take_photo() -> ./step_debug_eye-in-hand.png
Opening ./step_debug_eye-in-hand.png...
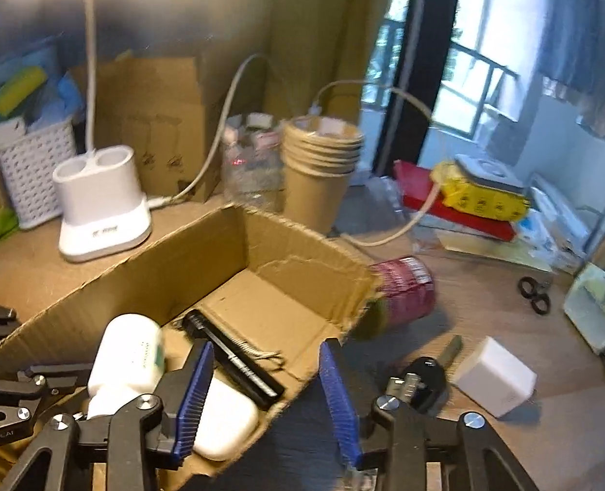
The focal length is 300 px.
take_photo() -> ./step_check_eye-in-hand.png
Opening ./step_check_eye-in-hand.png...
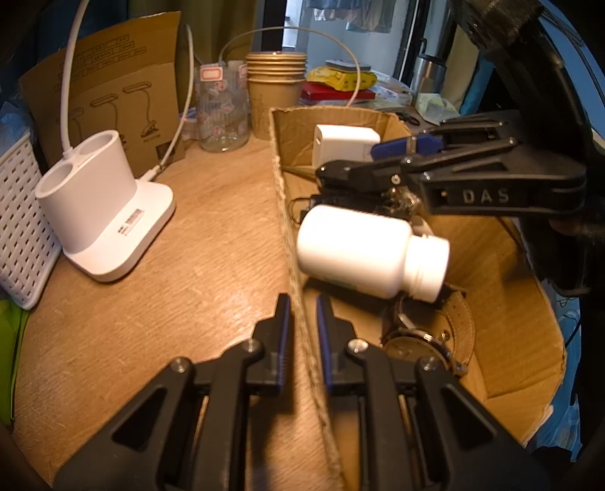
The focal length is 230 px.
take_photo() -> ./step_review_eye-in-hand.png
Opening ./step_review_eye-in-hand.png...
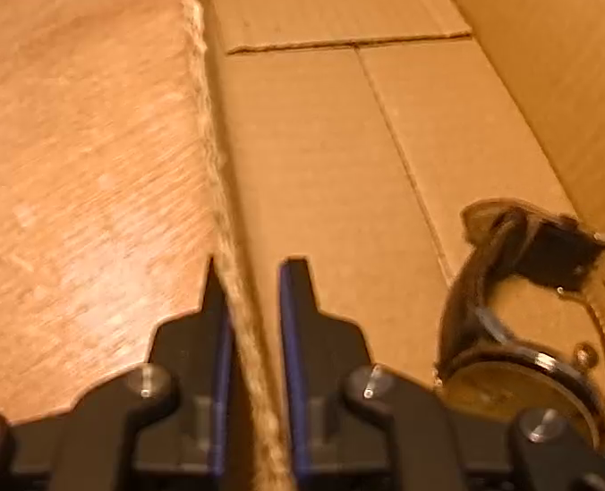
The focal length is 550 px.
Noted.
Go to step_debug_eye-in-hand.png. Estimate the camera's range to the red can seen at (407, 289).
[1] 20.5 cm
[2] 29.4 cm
[1] 20.5 cm
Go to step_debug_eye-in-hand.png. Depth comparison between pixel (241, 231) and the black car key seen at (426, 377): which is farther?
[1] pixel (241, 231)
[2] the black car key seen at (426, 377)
[1] pixel (241, 231)
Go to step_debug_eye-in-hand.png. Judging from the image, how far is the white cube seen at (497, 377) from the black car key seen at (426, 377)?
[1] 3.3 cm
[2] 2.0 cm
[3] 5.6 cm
[3] 5.6 cm
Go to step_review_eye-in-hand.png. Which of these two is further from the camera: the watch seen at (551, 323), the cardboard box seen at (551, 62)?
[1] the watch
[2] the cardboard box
[2] the cardboard box
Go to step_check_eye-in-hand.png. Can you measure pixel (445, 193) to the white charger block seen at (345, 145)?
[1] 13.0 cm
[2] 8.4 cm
[1] 13.0 cm
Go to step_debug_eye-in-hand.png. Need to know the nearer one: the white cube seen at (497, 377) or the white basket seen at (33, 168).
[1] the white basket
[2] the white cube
[2] the white cube
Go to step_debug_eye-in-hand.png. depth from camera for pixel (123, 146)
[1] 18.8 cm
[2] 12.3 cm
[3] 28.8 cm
[3] 28.8 cm
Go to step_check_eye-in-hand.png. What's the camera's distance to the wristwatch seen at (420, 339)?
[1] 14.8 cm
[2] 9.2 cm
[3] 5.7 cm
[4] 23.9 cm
[2] 9.2 cm
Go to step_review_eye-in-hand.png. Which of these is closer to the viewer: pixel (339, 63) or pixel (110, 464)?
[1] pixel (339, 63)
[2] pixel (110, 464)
[2] pixel (110, 464)
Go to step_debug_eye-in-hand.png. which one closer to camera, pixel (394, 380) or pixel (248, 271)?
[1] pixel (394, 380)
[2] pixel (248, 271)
[1] pixel (394, 380)
